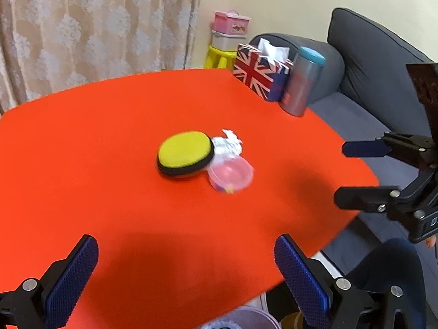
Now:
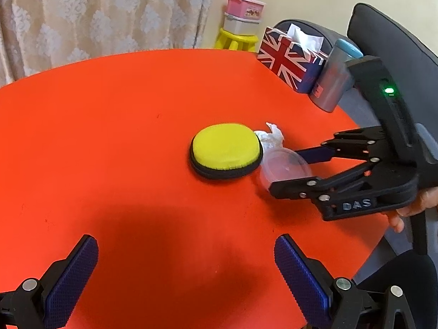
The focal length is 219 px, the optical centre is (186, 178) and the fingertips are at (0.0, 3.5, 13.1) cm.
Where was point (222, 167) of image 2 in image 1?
[178, 165]
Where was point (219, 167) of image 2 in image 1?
[176, 166]
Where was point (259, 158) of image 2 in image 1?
[209, 156]
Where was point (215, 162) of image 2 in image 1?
[173, 162]
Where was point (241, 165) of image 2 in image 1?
[192, 162]
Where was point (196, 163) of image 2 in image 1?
[160, 165]
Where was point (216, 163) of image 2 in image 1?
[174, 163]
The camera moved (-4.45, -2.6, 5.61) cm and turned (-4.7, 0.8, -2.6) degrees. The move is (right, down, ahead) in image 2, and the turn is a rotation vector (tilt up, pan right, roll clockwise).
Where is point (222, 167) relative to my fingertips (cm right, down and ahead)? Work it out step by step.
Same point in image 1: (178, 165)
Lens distortion: small
With the camera's turn undone = (178, 165) rotated by (4.7, -0.8, 2.6) degrees = (176, 146)
Shift in x = 176 − 222 = -46 px
Pixels from centre = 176 − 186 = -10 px
Depth = (focal length × move right − pixels from centre × move ahead) ÷ shift = (219 × (-4.45) − (-10) × 5.61) ÷ (-46) = (-974.55 − (-56.1)) ÷ (-46) = -918.45 ÷ (-46) = 20.0 cm
Right of the camera = (x − centre x) × depth ÷ focal length = (222 − 186) × 20.0 ÷ 219 = 3.3 cm
Down from the camera = (y − centre y) × depth ÷ focal length = (167 − 178) × 20.0 ÷ 219 = -1.0 cm
From the fingertips = (right, down, depth) − fingertips = (3.3, -1.0, 20.0) − (0.0, 3.5, 13.1) = (3.3, -4.5, 6.9) cm
Would the fingertips close on that exact spot? no
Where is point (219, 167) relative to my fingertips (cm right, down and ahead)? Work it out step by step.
Same point in image 1: (176, 166)
Lens distortion: small
With the camera's turn undone = (176, 166) rotated by (4.7, -0.8, 2.6) degrees = (174, 147)
Shift in x = 174 − 219 = -45 px
Pixels from centre = 174 − 186 = -12 px
Depth = (focal length × move right − pixels from centre × move ahead) ÷ shift = (219 × (-4.45) − (-12) × 5.61) ÷ (-45) = (-974.55 − (-67.32)) ÷ (-45) = -907.23 ÷ (-45) = 20.2 cm
Right of the camera = (x − centre x) × depth ÷ focal length = (219 − 186) × 20.2 ÷ 219 = 3.0 cm
Down from the camera = (y − centre y) × depth ÷ focal length = (167 − 178) × 20.2 ÷ 219 = -1.0 cm
From the fingertips = (right, down, depth) − fingertips = (3.0, -1.0, 20.2) − (0.0, 3.5, 13.1) = (3.0, -4.5, 7.1) cm
Would the fingertips close on that exact spot? no
